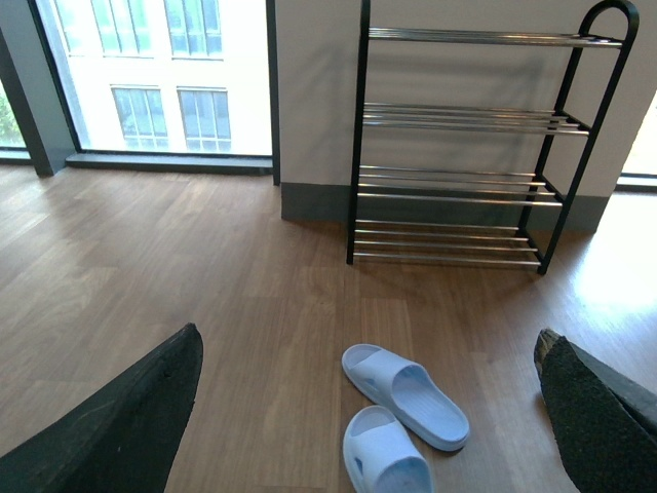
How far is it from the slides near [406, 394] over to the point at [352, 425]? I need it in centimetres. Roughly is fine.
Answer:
11
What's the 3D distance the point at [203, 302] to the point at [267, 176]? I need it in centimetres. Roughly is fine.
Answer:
79
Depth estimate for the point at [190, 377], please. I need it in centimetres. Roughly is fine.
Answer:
9
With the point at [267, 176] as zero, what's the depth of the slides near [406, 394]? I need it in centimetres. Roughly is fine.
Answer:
-88
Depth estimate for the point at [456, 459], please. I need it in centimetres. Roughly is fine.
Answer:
61
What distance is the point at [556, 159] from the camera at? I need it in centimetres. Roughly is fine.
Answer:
117
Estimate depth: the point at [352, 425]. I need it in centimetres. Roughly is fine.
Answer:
62
